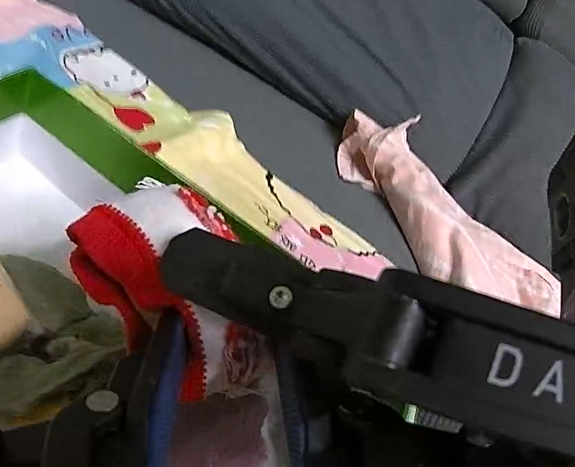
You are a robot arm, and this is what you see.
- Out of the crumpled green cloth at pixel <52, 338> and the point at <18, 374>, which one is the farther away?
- the crumpled green cloth at pixel <52, 338>
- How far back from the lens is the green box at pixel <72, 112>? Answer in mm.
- 204 mm
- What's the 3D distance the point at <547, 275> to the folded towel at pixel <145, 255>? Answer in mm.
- 701 mm
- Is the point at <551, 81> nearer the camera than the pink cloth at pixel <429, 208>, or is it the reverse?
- the pink cloth at pixel <429, 208>
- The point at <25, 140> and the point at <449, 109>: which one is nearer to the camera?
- the point at <25, 140>
